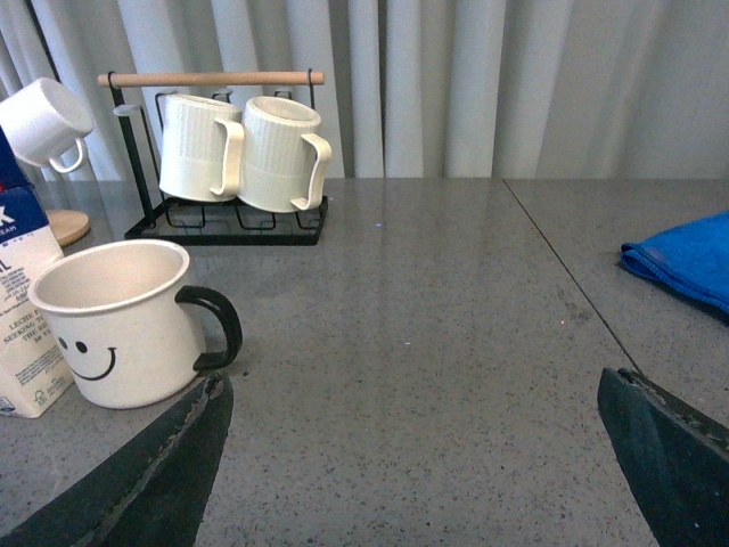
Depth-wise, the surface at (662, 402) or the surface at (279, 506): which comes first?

the surface at (662, 402)

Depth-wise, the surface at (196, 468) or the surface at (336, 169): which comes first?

the surface at (196, 468)

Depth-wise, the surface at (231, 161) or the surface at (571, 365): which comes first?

the surface at (571, 365)

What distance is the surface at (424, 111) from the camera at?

approx. 699 millimeters

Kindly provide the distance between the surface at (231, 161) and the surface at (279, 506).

approx. 326 millimeters

